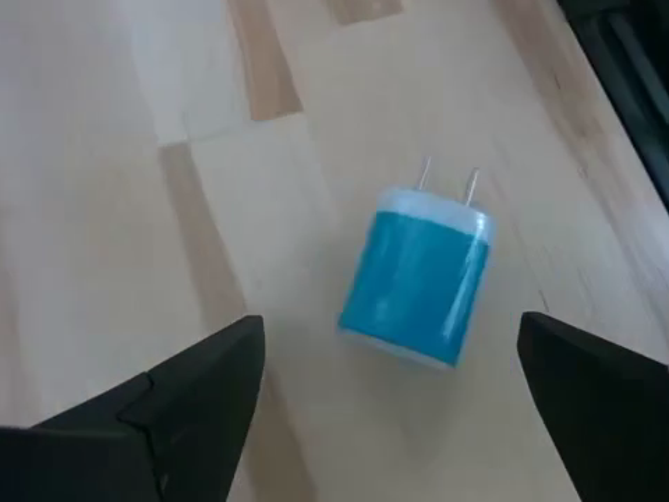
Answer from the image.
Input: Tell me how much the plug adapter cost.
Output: I can't tell its price from the photo.
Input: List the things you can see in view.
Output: A blue and white plug adapter, a light wooden surface, two black gripper fingers and part of a dark object in the top right corner.
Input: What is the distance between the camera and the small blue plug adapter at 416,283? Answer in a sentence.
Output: The small blue plug adapter at 416,283 sits 9.8cm from the camera.
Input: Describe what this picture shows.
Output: A small blue and white plug adapter with two metal prongs lies on a pale wooden surface between the dark fingers of a gripper.
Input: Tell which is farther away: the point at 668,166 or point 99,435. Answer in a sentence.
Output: Measured from the camera, the farther of the point at 668,166 and point 99,435 is the point at 668,166.
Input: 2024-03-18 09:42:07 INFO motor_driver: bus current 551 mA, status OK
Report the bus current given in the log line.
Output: 551 mA
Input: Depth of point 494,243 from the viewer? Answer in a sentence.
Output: From where the picture was taken, point 494,243 is about 13.2cm away.
